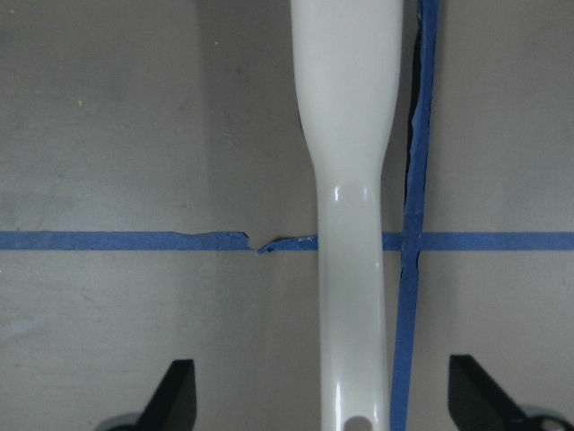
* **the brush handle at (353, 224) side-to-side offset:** 1 cm right
